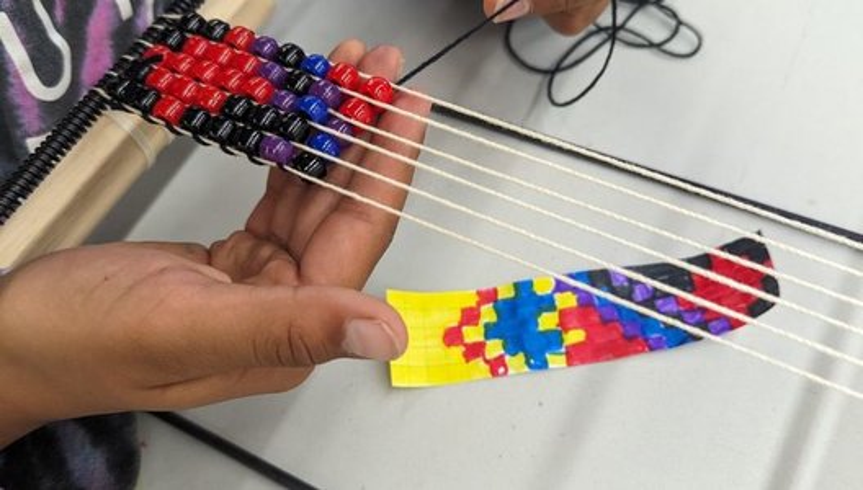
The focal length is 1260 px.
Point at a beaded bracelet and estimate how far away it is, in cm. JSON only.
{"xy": [245, 92], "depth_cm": 37.4}
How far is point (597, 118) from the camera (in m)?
0.460
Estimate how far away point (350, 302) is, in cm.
28.3
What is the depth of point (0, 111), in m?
0.371
